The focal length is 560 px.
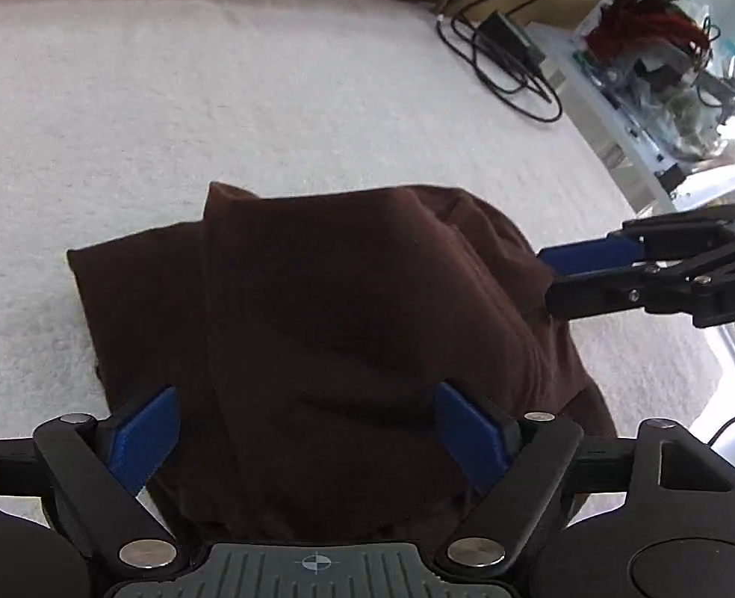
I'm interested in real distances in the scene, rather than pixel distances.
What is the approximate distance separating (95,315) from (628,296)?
21.3cm

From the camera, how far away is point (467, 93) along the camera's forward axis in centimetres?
44.6

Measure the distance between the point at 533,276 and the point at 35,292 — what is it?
22.8 cm

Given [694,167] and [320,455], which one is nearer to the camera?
[320,455]

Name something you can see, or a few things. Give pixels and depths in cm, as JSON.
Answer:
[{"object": "crowded shelf", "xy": [663, 64], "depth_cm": 56.7}, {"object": "dark brown garment", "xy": [349, 318], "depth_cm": 16.0}]

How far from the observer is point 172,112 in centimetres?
28.0

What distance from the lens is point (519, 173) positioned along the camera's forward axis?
0.422 meters

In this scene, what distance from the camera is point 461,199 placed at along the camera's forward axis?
0.983 feet

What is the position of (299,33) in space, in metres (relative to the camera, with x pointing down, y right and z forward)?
(-0.195, -0.048, 0.374)

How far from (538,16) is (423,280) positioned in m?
0.601

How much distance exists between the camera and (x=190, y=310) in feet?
0.637

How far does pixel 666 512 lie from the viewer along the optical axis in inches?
2.58

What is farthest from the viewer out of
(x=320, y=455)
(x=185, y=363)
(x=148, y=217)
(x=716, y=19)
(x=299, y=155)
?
(x=716, y=19)

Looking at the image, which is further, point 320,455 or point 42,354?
point 42,354

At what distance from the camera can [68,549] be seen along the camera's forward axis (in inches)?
2.23

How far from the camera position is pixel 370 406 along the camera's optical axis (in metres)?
0.155

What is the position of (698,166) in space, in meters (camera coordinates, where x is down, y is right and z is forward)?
(-0.159, 0.431, 0.610)

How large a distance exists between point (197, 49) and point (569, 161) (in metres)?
0.338
